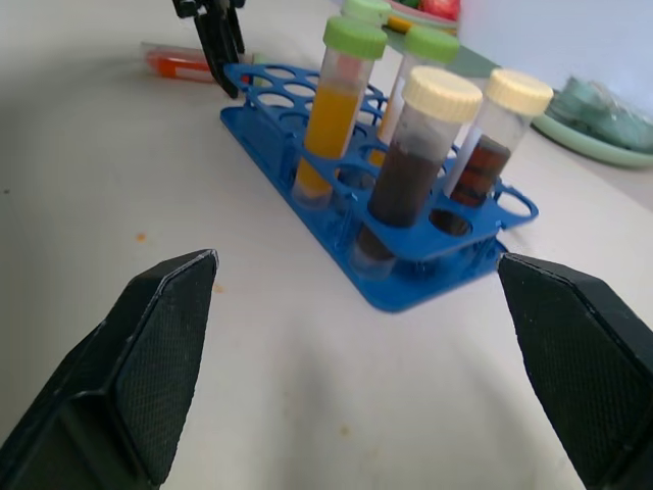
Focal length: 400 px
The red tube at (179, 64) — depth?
15.0 inches

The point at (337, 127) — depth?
9.8 inches

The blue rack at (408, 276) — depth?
9.9 inches

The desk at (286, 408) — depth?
6.8 inches

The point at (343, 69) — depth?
8.8 inches

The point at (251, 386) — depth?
7.0 inches

